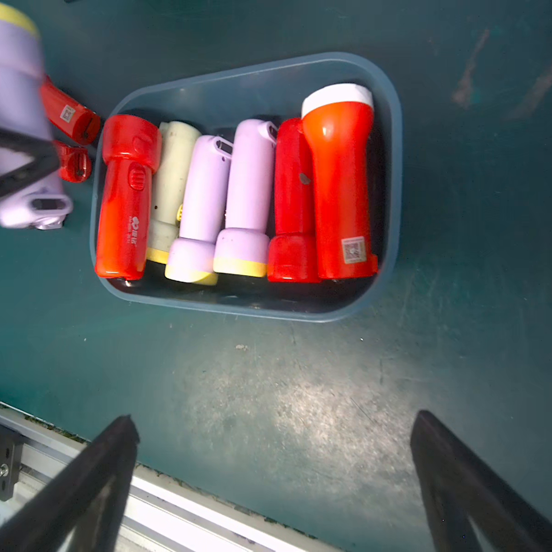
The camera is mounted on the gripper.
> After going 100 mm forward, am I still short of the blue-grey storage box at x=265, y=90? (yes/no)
Yes.
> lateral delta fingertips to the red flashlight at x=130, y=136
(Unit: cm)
10.7 cm left.
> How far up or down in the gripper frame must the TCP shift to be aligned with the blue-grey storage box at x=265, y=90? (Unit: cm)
9.2 cm up.
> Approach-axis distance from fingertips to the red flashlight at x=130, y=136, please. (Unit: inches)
Roughly 7.8 in.
